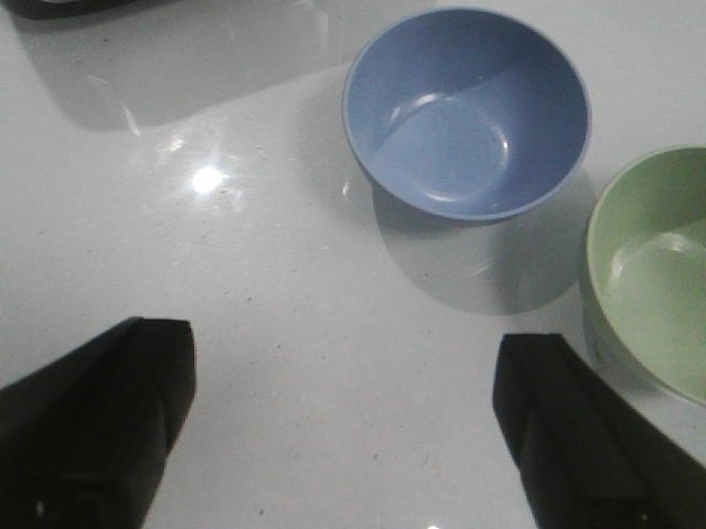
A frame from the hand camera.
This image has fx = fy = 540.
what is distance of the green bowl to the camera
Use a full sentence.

Measured from the camera, the green bowl is 313 millimeters away.

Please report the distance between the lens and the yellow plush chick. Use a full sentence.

I don't see the yellow plush chick anywhere in the frame.

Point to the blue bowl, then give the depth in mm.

<464, 110>, 356 millimeters

